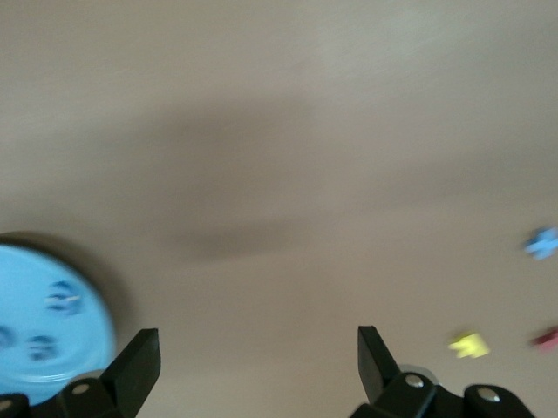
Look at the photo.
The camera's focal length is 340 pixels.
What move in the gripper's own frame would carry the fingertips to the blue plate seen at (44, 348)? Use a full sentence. Your fingertips get to the blue plate seen at (44, 348) if you move the hand 244 mm to the left, 113 mm down and 189 mm forward.
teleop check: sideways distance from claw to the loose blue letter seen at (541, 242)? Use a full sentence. The horizontal offset in the image from the tool tip to the loose blue letter seen at (541, 242) is 262 mm to the right.
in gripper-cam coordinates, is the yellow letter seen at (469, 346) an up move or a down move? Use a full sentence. Going by the hand-eye camera, the hand must shift toward the yellow letter seen at (469, 346) down.
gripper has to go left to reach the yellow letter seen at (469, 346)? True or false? false
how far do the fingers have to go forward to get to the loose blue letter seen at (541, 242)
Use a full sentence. Along the tool axis, the loose blue letter seen at (541, 242) sits beyond the tool tip by 156 mm.
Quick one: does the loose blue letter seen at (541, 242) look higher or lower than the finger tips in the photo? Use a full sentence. The loose blue letter seen at (541, 242) is higher in the photo.
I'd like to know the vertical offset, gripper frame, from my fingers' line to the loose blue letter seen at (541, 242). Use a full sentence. The end-effector-frame vertical offset from the gripper line to the loose blue letter seen at (541, 242) comes out to 11 mm up.
